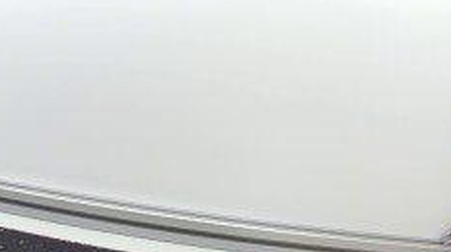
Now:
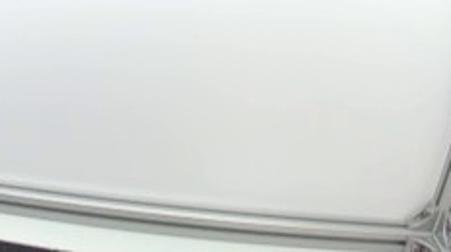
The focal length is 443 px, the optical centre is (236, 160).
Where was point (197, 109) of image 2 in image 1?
[231, 115]
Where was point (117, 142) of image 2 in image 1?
[148, 147]
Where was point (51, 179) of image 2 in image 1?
[75, 185]
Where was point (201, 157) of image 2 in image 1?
[232, 166]
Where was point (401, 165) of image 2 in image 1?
[431, 179]
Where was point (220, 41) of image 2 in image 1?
[256, 48]
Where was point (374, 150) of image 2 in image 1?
[404, 162]
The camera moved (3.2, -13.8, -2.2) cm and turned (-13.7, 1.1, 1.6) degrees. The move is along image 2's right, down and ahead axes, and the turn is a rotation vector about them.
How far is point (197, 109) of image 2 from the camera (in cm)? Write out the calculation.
Same point in image 1: (231, 115)
Lens distortion: small
Without the rotation = (231, 115) rotated by (13.7, -1.1, -1.6) degrees = (219, 3)
Disparity in y = 3 - 109 = -106 px
Pixels from centre = 3 - 160 = -157 px
Depth = (focal length · move down - pixels from centre · move ahead) / disparity = (443 · (-13.8) - (-157) · (-2.2)) / (-106) = (-6113.4 - 345.4) / (-106) = -6458.8 / (-106) = 60.9 cm
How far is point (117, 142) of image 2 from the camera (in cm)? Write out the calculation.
Same point in image 1: (148, 147)
Lens distortion: small
Without the rotation = (148, 147) rotated by (13.7, -1.1, -1.6) degrees = (134, 41)
Disparity in y = 41 - 142 = -101 px
Pixels from centre = 41 - 160 = -119 px
Depth = (focal length · move down - pixels from centre · move ahead) / disparity = (443 · (-13.8) - (-119) · (-2.2)) / (-101) = (-6113.4 - 261.8) / (-101) = -6375.2 / (-101) = 63.1 cm
